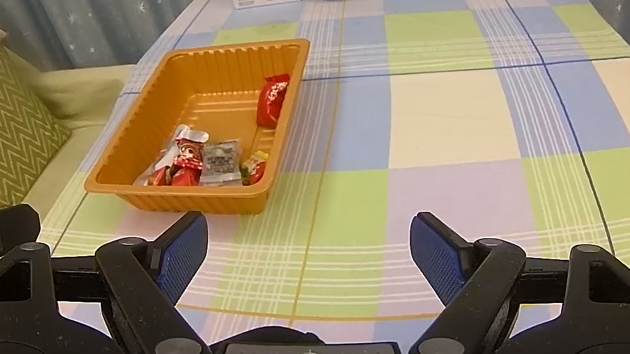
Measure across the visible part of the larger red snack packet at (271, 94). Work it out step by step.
Real span ≈ 6.5 cm
Endpoints: (263, 127), (277, 75)
Apparent span = √((277 − 263)² + (127 − 75)²) = 54 px
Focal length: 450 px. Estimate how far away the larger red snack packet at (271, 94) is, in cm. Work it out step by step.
Depth = focal length × real span / apparent span = 450 × 6.5 / 54 = 54.2 cm
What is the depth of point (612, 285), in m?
0.07
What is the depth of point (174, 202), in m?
0.45
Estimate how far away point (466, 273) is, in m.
0.09
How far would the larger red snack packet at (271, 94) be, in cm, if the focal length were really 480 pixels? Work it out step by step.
Depth = focal length × real span / apparent span = 480 × 6.5 / 54 = 57.8 cm
